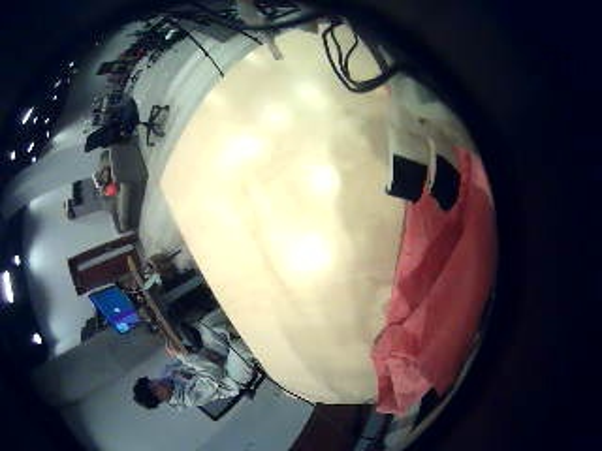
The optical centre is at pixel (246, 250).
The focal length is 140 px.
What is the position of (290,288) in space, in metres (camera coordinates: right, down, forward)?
(0.061, 0.053, 0.185)

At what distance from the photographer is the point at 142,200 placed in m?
2.34

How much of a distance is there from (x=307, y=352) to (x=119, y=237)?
4.37 m

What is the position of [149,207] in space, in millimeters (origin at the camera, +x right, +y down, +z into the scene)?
(-1781, -788, 2215)

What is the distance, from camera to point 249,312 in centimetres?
25.8

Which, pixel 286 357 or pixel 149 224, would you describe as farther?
pixel 149 224

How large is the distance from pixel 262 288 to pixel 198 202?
185 mm

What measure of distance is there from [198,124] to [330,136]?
204 millimetres

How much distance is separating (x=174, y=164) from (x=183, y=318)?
1.78 meters

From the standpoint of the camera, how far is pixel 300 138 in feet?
0.37

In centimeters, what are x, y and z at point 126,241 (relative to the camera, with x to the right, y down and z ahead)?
(-323.3, -23.8, 309.0)

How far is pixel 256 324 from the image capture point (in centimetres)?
25.8

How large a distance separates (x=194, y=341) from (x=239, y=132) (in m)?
1.88

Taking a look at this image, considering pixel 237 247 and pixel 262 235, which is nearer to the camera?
pixel 262 235

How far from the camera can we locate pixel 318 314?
0.17 m

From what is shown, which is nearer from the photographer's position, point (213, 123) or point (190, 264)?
point (213, 123)

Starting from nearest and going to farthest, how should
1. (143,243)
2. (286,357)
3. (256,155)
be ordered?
1. (256,155)
2. (286,357)
3. (143,243)

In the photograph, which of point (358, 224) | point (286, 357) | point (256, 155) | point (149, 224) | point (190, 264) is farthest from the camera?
point (149, 224)

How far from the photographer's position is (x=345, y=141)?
0.09 m

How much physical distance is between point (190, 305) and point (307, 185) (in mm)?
1901

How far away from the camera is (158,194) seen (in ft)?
6.06

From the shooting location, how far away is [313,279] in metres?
0.16

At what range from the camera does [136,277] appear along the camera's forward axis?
2.570 ft
